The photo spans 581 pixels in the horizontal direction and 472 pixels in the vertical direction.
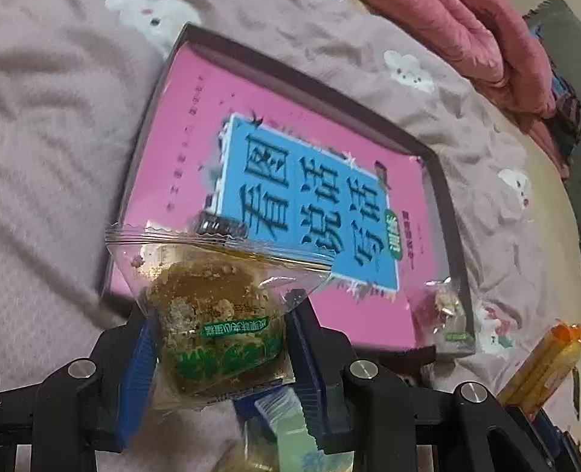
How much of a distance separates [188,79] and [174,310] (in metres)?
0.225

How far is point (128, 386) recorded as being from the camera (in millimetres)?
74

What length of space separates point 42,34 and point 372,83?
353 mm

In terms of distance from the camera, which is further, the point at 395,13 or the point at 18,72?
the point at 395,13

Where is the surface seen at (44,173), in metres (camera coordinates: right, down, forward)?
(-0.137, -0.033, 0.174)

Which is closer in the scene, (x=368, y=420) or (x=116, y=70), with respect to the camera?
(x=368, y=420)

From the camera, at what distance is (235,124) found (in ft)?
0.914

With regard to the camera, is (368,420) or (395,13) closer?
(368,420)

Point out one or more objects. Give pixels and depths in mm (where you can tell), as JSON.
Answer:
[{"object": "clear-wrapped brown cake", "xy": [220, 320]}, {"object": "dark tray", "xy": [145, 127], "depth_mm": 205}, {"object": "pink book", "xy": [175, 127], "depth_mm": 243}]

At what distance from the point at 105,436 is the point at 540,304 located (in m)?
0.611

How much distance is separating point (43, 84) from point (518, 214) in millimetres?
593

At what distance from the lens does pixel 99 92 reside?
0.692ft

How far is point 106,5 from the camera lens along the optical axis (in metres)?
0.241

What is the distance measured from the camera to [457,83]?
1.784 ft

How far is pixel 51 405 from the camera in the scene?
0.060 meters

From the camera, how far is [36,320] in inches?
5.59

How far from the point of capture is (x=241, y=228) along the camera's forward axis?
21.2 cm

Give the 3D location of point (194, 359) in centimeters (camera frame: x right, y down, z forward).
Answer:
(-2.5, 3.4, 9.7)
